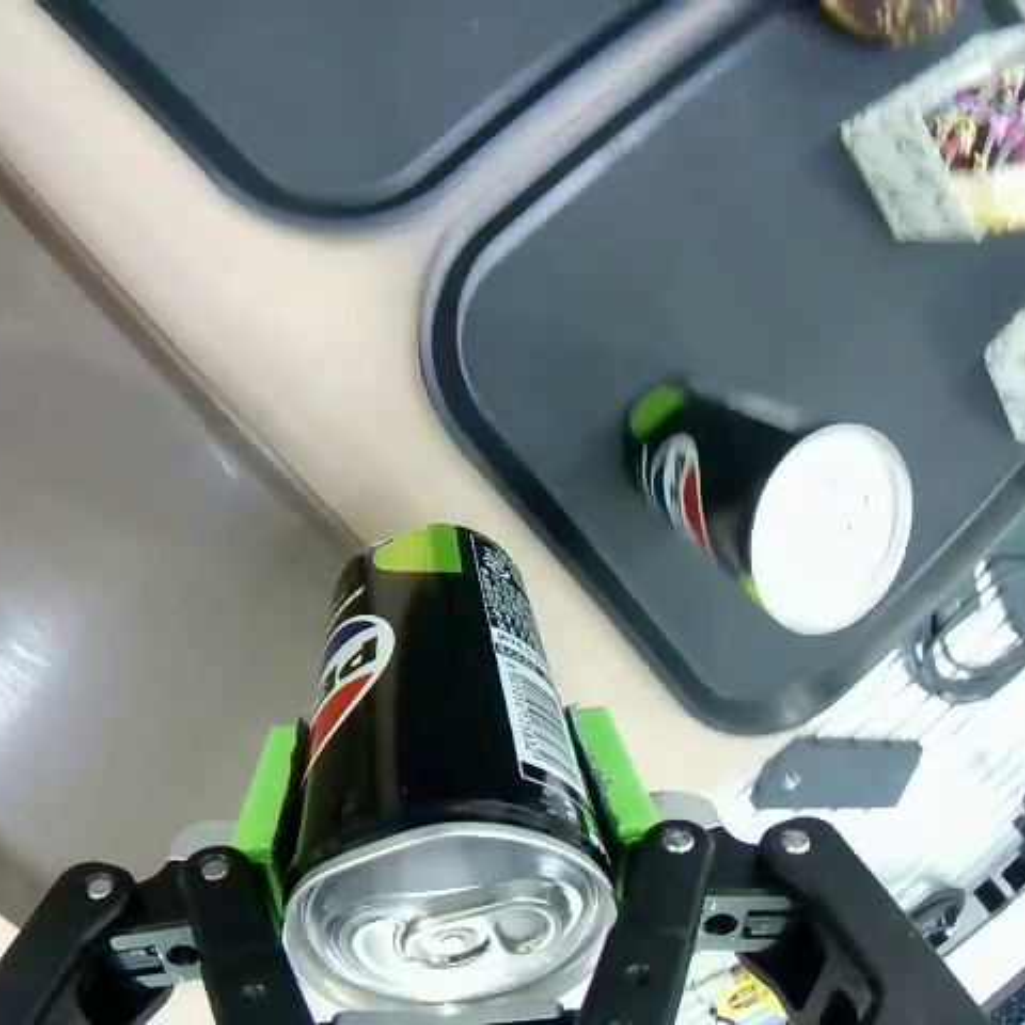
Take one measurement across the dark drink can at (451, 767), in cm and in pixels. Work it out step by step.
True span ≈ 4.2 cm
Opposite edges: (306, 767), (579, 767)
Span in pixels = 579 − 306 = 273 px
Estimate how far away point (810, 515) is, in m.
0.184
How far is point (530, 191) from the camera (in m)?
0.256
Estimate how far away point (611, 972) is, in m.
0.073
